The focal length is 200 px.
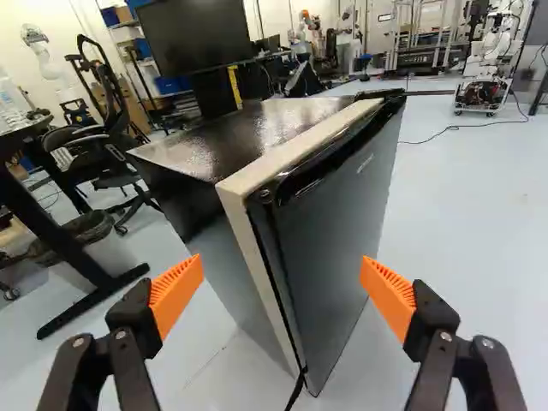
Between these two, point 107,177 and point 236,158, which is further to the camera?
point 107,177

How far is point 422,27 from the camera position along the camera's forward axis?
4810 mm

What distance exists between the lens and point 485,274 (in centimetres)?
89.9

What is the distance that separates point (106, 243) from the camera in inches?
41.47

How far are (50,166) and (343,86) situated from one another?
19.034 ft

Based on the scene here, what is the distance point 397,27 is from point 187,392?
740.7cm

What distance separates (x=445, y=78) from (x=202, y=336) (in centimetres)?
606.5

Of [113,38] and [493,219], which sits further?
[113,38]

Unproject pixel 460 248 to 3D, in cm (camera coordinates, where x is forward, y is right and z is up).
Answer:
(102.4, 90.1, -17.2)

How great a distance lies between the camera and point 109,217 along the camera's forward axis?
1072mm

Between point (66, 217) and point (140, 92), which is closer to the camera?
point (66, 217)

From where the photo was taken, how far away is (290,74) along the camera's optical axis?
5289mm

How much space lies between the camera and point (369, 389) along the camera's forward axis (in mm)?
661

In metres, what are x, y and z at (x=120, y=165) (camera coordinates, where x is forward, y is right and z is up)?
(1.315, -1.058, 0.321)

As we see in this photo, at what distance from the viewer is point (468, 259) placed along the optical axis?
0.969 m

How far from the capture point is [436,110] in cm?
276.1

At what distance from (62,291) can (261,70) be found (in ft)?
15.159

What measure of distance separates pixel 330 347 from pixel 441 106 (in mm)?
3671

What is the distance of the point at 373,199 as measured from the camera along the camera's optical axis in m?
0.471

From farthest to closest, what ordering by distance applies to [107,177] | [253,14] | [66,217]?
[253,14] → [66,217] → [107,177]

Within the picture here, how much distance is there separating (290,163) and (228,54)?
412.2 centimetres

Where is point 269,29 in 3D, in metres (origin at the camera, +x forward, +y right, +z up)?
(5.691, -0.380, 5.260)

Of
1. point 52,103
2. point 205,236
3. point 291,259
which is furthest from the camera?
point 52,103
